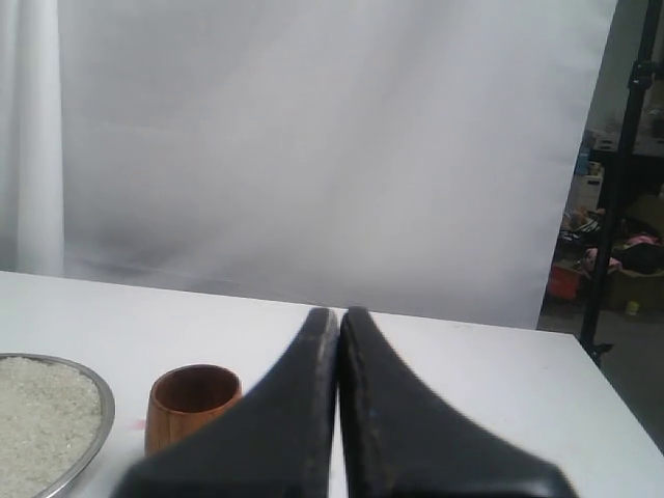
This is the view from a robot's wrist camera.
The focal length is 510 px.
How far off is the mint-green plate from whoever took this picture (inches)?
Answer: I can't see the mint-green plate here.
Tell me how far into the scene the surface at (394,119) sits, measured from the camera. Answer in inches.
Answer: About 30.1 inches.
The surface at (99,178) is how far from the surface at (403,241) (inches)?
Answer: About 20.5 inches.
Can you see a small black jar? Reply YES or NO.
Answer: NO.
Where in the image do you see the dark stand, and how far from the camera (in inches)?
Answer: (612,208), 29.3 inches
